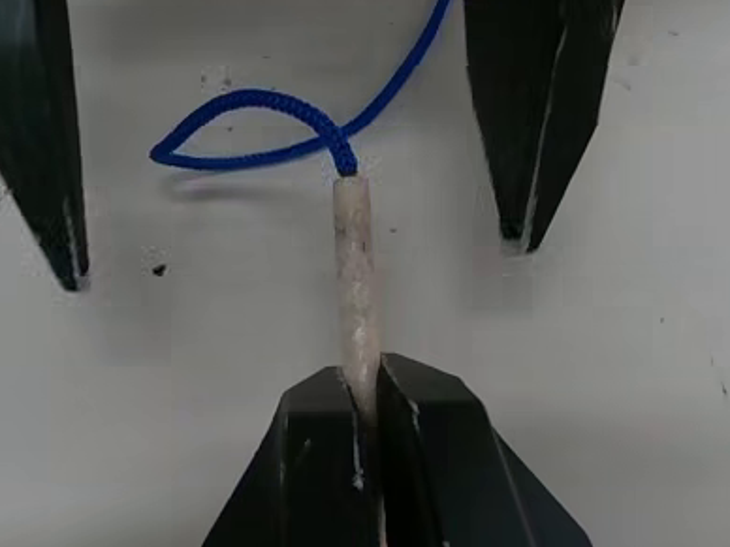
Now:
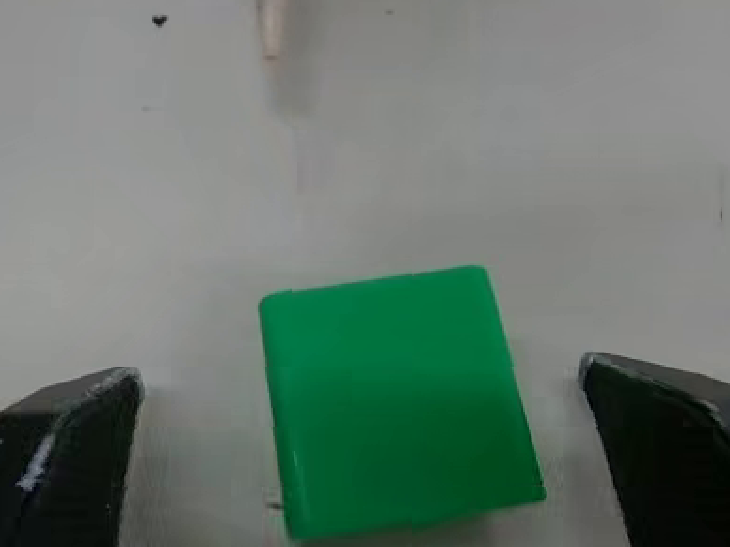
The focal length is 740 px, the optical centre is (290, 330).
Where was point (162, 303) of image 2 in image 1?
hidden
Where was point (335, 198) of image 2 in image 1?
hidden
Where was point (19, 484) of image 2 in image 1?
on the gripper
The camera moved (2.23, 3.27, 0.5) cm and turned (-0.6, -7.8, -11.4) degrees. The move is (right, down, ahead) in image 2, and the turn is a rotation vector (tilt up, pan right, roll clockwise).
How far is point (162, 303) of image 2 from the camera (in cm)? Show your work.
In image 1: hidden, so can't triangulate
Estimated depth ≈ 11.6 cm
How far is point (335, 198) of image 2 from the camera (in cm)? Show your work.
In image 1: hidden, so can't triangulate
Estimated depth ≈ 12.3 cm
